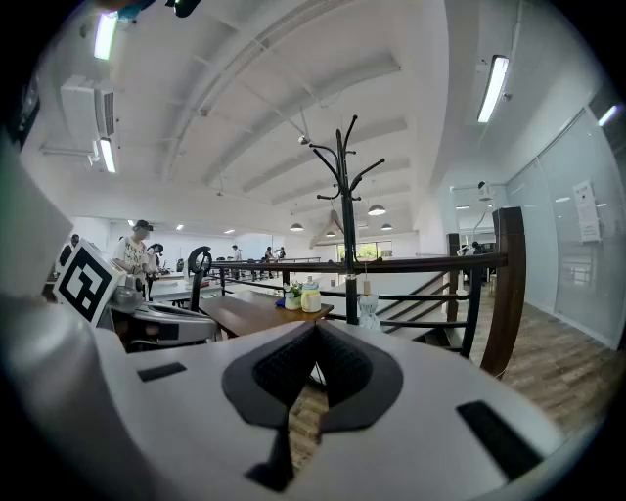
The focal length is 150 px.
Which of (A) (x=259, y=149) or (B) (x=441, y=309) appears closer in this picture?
(B) (x=441, y=309)

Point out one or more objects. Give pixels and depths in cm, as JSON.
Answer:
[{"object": "umbrella", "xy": [369, 312], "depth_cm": 58.5}]

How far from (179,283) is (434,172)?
4141 millimetres

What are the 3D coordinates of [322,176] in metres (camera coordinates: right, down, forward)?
(0.223, -2.247, 4.310)

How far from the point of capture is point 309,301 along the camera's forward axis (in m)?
0.855

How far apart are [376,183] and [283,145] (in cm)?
319.2

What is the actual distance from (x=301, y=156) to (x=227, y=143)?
182.5cm

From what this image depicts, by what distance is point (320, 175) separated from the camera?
425.6 centimetres

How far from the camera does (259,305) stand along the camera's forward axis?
1.014m

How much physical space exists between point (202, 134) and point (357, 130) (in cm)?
329.5

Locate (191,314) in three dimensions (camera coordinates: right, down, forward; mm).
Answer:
(-171, 91, 160)

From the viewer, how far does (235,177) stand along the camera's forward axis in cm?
394.4

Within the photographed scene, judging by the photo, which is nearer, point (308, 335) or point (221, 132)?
point (308, 335)

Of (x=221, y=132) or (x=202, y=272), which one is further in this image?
(x=221, y=132)

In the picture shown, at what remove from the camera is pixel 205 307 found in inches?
36.29

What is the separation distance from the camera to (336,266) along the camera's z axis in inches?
41.20

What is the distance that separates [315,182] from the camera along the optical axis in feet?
15.071

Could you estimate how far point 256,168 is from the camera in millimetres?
3748
